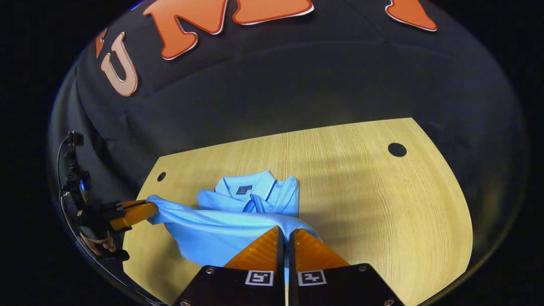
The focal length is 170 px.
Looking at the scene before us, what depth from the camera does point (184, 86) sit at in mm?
338

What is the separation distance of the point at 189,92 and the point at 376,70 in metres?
0.46

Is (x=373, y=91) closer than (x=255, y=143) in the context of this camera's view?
Yes

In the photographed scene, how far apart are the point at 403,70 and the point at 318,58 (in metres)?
0.21

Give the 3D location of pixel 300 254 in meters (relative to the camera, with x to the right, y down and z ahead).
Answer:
(0.018, 0.078, 0.089)

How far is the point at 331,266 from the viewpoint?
2.75 inches

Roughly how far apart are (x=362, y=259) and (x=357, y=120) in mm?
411

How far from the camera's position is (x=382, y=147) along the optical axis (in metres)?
0.35

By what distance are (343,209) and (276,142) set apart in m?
0.29

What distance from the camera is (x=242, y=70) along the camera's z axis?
1.001 ft

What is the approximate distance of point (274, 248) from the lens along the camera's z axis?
97mm

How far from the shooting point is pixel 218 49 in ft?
0.84

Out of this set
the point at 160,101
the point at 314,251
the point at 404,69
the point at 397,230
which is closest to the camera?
the point at 314,251

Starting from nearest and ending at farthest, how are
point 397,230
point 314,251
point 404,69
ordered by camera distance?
point 314,251 < point 397,230 < point 404,69

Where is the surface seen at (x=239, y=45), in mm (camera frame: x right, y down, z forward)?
(-69, -240, 250)

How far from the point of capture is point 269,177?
37.5 centimetres

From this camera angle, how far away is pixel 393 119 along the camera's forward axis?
0.41 metres

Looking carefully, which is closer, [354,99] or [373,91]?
[373,91]

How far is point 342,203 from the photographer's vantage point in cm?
28.3

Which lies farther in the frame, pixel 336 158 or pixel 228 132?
pixel 228 132

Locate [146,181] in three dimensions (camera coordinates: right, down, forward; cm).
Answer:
(-56.1, 13.4, 54.7)

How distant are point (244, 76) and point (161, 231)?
0.52 meters

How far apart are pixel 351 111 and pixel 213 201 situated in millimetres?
451
